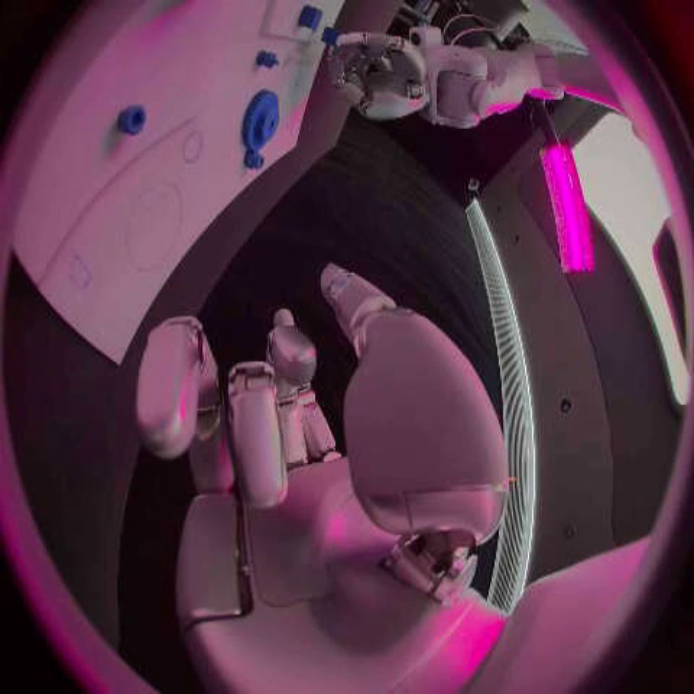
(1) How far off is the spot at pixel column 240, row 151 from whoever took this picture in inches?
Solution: 6.4 in
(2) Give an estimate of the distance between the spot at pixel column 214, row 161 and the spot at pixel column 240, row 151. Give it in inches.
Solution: 1.7 in
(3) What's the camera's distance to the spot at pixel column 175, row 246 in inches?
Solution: 5.5 in
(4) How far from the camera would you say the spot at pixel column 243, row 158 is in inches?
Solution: 6.9 in
